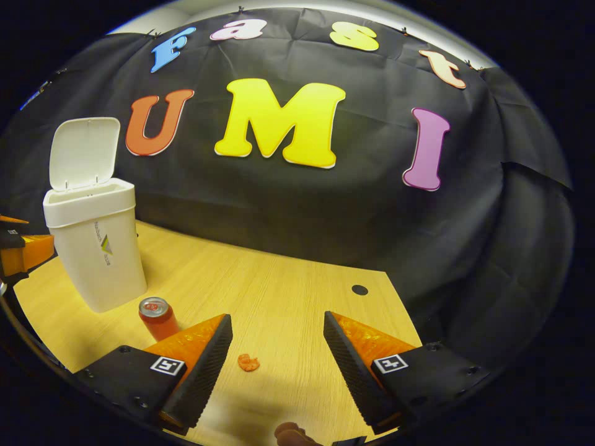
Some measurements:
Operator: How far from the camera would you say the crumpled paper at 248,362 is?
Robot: about 0.256 metres
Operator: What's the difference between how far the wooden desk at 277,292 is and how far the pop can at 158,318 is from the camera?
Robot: about 0.277 metres
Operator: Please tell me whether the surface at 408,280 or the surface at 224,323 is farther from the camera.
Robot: the surface at 408,280
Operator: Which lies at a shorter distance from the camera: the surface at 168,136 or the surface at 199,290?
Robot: the surface at 199,290
